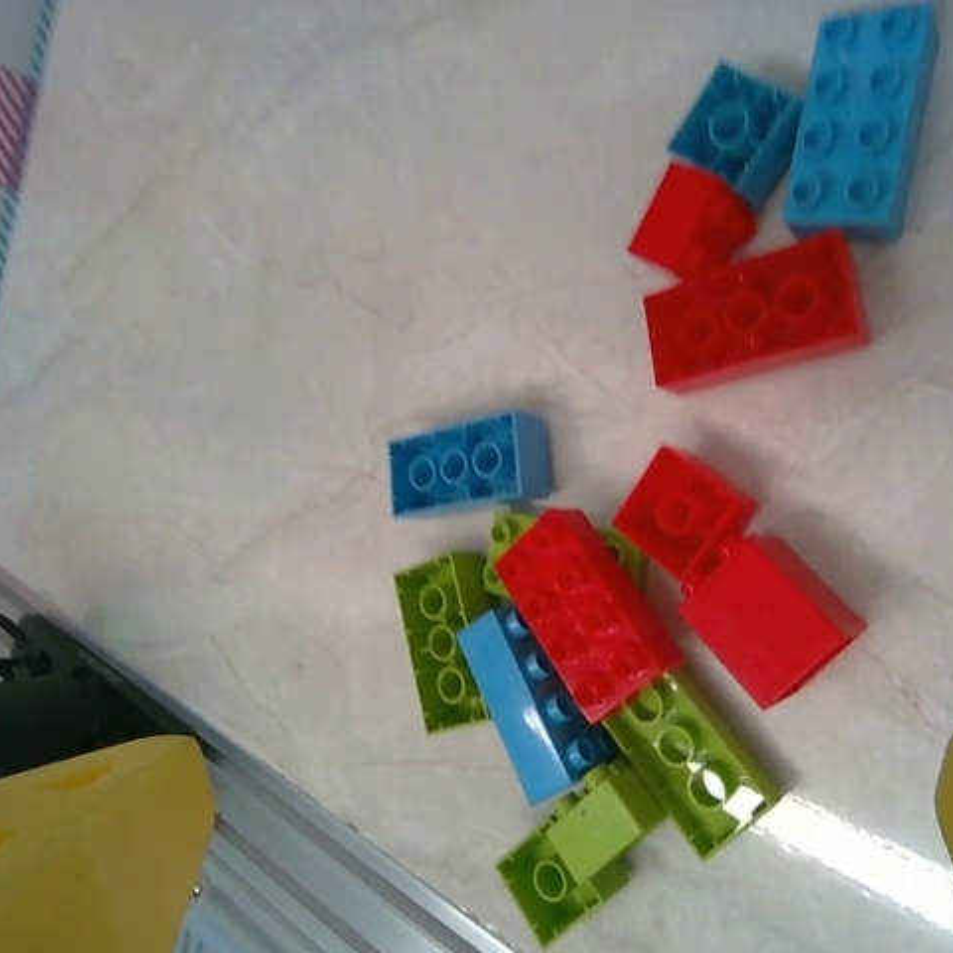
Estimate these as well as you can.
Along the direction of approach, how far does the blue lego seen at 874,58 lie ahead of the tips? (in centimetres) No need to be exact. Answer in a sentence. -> The approach depth from the fingertips to the blue lego seen at 874,58 is about 19 centimetres.
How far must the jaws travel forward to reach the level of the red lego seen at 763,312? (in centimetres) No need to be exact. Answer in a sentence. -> Along where the gripper points, the separation between its tips and the red lego seen at 763,312 is 17 centimetres.
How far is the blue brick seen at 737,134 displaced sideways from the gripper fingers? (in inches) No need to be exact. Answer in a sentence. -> The off-center distance of the blue brick seen at 737,134 from the gripper centerline is 2 inches right.
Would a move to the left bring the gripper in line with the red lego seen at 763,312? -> no
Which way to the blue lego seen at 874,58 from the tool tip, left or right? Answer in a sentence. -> The blue lego seen at 874,58 lies to the gripper's right.
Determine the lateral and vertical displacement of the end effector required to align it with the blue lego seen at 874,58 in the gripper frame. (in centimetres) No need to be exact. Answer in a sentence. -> To center the blue lego seen at 874,58 on the tool axis, the gripper moves 9 centimetres right and 8 centimetres up.
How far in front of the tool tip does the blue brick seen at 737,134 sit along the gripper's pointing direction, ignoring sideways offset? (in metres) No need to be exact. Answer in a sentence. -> Projected onto the approach axis, the distance from the fingertips to the blue brick seen at 737,134 comes to 0.21 metres.
